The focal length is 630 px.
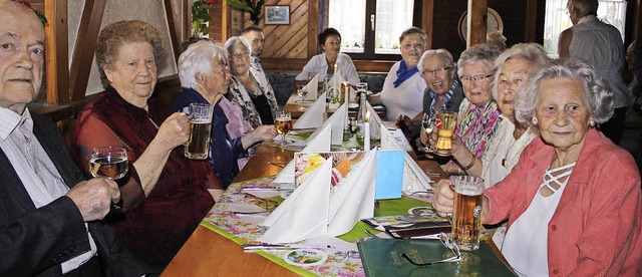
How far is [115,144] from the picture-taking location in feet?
7.71

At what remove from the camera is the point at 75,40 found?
3.80m

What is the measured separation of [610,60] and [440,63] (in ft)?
6.47

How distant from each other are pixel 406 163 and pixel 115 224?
110 cm

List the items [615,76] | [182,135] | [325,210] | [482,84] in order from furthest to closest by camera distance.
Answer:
[615,76] → [482,84] → [182,135] → [325,210]

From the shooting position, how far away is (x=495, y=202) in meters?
2.04

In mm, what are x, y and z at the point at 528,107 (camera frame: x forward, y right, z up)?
(2064, 675, 100)

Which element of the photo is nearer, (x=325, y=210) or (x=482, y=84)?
(x=325, y=210)

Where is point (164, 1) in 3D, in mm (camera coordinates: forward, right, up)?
(5922, -1468, 1280)

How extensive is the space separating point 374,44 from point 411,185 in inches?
343

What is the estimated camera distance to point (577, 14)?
5.49 metres

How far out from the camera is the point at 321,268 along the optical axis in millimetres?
1572

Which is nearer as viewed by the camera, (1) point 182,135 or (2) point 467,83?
(1) point 182,135

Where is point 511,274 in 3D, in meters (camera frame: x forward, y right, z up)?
(1.48, 0.44, -0.32)

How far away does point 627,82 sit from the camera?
430 inches

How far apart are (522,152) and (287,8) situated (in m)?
8.74

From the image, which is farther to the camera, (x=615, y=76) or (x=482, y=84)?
(x=615, y=76)

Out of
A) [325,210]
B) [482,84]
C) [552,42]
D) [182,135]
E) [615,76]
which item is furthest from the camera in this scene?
[552,42]

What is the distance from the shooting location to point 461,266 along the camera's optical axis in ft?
4.99

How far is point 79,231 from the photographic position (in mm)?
1624

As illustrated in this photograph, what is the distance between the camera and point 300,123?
396 cm

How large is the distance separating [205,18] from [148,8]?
179 cm

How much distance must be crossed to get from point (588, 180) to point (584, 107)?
0.79 feet
